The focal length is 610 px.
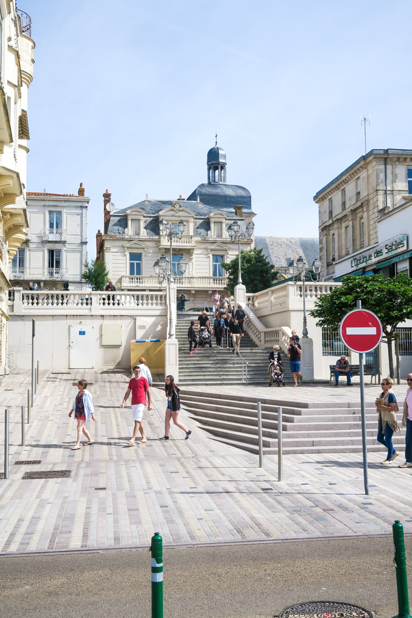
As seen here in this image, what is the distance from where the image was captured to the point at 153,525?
7.87 m

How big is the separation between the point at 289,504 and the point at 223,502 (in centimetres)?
96

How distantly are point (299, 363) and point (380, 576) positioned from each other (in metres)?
16.2

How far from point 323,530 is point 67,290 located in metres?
25.2

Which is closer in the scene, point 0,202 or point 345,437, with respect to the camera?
point 345,437

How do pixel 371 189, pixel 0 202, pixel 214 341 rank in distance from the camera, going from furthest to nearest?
pixel 371 189, pixel 214 341, pixel 0 202

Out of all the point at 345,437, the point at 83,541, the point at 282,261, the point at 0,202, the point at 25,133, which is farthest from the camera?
the point at 282,261

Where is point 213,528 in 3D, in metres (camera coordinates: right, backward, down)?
(0.09, -7.79, 2.78)

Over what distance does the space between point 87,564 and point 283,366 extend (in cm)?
1886

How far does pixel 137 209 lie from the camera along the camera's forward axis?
54583 millimetres

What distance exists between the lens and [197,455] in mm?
12986

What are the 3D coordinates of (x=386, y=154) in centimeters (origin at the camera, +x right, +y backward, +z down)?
(1316, -4462, -1127)

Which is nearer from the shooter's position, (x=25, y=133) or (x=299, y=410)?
(x=299, y=410)

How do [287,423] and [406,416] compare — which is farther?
[287,423]

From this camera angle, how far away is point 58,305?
29.5 metres

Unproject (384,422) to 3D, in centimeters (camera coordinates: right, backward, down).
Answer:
(331, -1141, 212)

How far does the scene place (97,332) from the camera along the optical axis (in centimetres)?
2955

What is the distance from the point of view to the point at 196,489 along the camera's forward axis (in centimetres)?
987

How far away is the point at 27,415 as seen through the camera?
16.4 metres

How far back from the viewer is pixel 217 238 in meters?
55.4

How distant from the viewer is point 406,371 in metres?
27.8

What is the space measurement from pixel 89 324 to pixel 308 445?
18.1m

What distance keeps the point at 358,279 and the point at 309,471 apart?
12682mm
